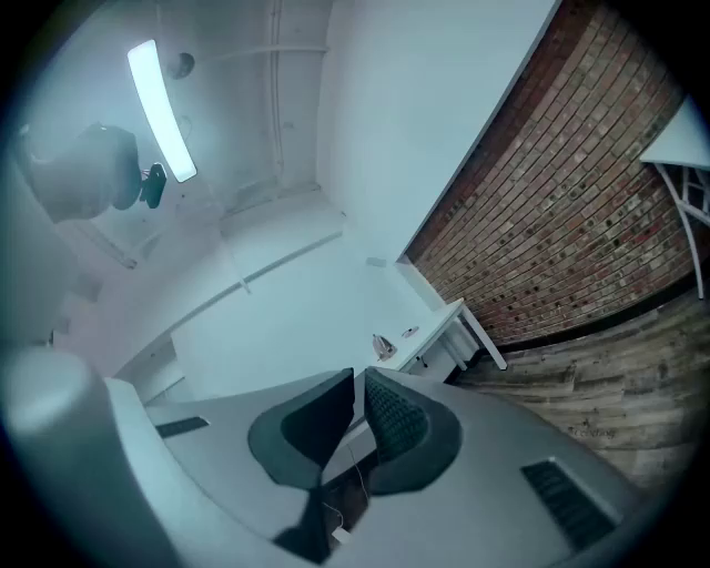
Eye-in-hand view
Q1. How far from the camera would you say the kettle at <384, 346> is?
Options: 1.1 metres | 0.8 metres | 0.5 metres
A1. 1.1 metres

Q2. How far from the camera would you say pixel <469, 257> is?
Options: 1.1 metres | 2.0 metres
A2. 1.1 metres

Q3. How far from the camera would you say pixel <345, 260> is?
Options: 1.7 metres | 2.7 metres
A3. 1.7 metres

